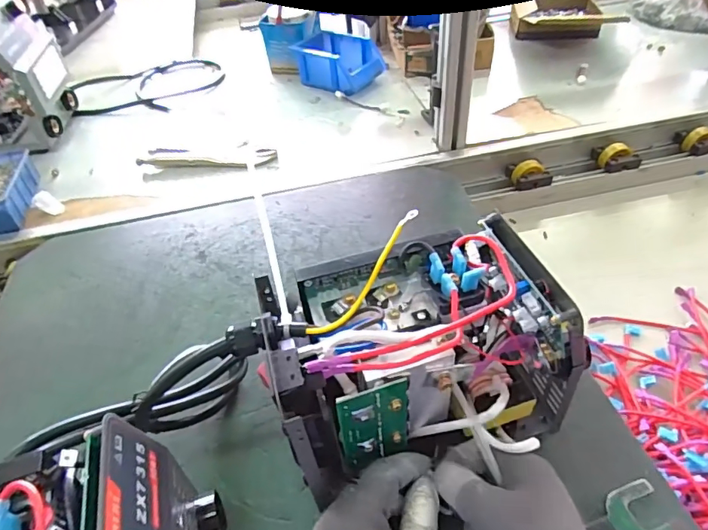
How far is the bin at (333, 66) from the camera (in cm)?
91.5
